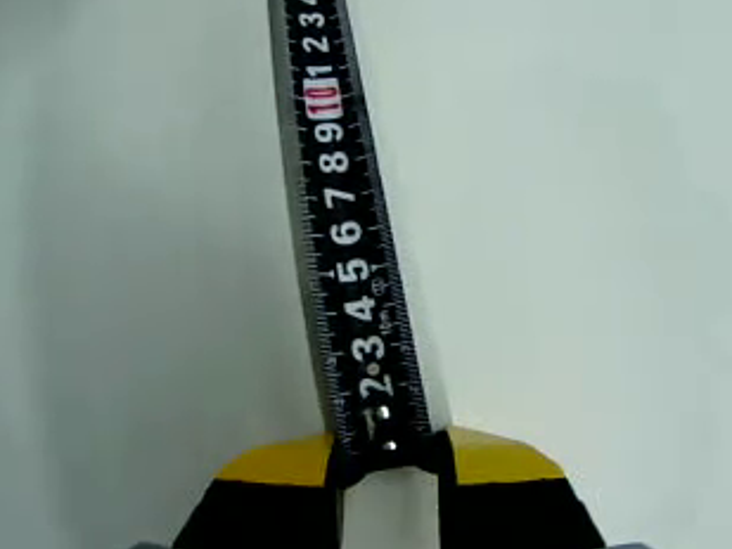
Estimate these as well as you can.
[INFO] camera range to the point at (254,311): 140 mm.
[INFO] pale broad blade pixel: Pale broad blade not found.
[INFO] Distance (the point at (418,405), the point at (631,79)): 130 mm.
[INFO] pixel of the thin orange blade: Not found.
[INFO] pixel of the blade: (328,162)
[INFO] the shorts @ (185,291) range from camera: Can't see any shorts.
